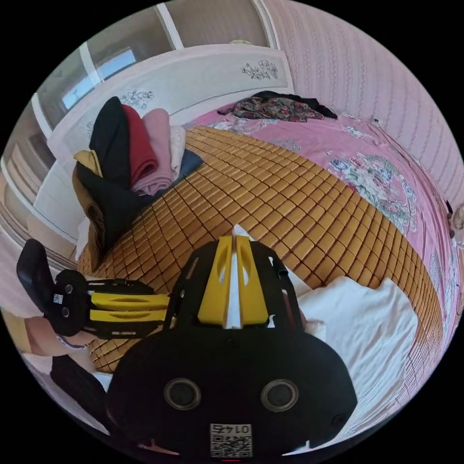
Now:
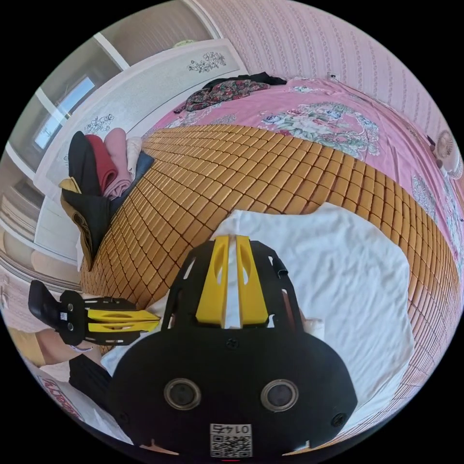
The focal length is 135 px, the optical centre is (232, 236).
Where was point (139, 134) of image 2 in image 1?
[179, 123]
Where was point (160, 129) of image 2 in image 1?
[202, 125]
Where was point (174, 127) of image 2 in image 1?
[221, 129]
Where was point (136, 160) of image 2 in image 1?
[181, 156]
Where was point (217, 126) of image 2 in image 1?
[282, 150]
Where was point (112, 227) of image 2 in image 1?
[133, 230]
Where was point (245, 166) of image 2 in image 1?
[325, 219]
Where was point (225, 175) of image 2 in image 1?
[306, 224]
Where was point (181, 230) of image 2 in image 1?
hidden
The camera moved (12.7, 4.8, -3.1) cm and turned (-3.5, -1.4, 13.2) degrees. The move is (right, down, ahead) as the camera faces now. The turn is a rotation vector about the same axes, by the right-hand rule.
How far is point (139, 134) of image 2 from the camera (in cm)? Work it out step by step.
In image 1: (179, 123)
Lens distortion: too large to triangulate
Depth by eye ≈ 56.7 cm
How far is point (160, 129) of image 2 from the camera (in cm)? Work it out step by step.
In image 1: (202, 125)
Lens distortion: too large to triangulate
Depth by eye ≈ 53.1 cm
